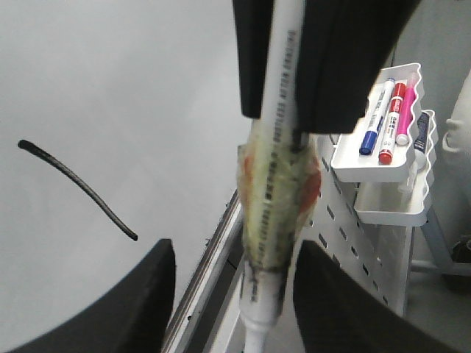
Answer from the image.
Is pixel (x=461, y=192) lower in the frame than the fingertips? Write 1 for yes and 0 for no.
0
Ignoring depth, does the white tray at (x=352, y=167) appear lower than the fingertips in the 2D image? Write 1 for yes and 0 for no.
0
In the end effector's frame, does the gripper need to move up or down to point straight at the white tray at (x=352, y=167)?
Down
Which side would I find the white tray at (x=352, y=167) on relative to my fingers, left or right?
Right
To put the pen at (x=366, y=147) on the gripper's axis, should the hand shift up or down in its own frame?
Down
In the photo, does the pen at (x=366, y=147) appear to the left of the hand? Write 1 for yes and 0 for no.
0
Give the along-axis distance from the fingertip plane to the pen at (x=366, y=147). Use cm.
~33.1 cm
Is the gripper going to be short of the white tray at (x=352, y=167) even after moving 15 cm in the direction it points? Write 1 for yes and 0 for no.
1
